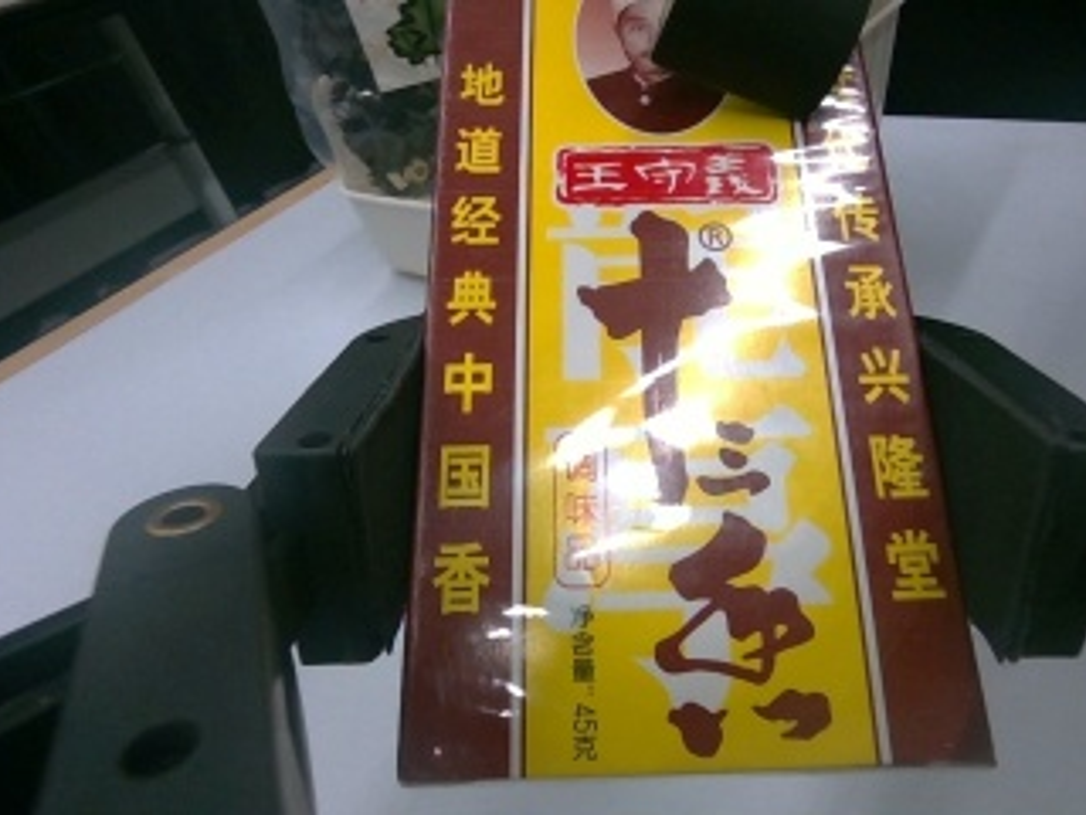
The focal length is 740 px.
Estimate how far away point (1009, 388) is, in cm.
7.0
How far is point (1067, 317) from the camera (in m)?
0.269
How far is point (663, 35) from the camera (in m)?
0.083
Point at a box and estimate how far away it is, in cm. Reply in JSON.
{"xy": [687, 612], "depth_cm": 7.0}
